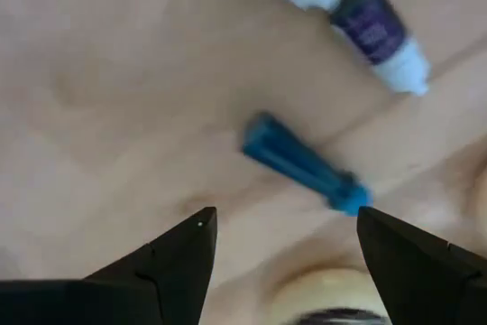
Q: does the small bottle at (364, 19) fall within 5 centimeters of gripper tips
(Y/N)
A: N
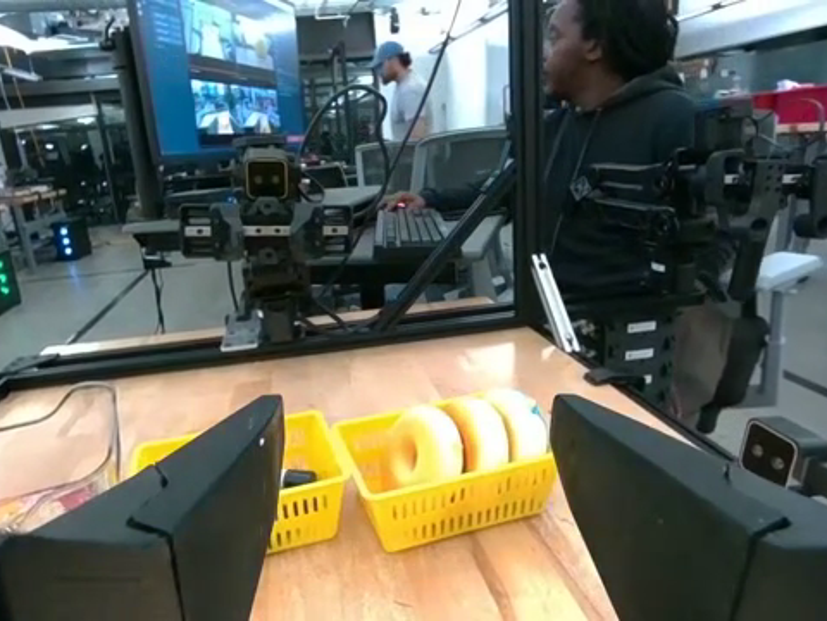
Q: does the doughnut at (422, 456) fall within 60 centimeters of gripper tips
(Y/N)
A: Y
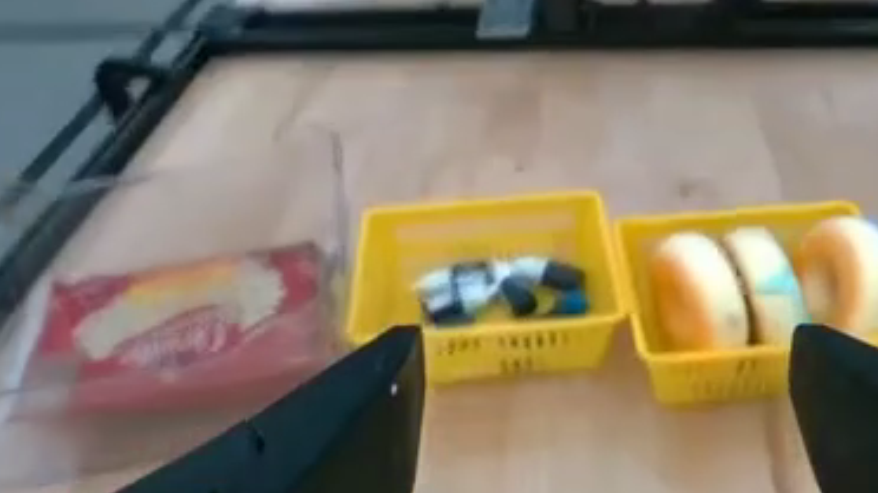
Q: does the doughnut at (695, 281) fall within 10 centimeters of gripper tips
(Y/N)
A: N
